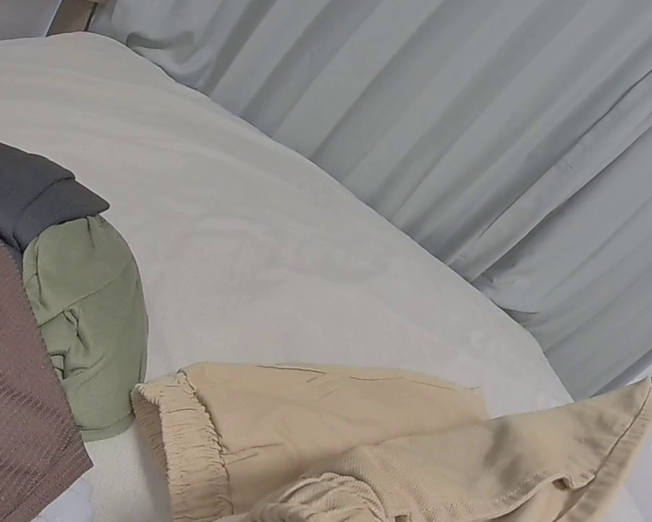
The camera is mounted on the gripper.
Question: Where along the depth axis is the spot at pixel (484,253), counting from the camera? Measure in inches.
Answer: 50.8

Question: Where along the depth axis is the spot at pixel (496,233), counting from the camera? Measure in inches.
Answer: 49.2

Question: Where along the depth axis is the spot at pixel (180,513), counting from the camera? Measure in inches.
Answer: 5.1

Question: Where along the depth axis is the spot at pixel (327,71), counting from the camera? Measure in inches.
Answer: 39.7

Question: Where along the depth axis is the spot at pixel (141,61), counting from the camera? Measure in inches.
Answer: 33.9

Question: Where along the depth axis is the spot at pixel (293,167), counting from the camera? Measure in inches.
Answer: 35.3

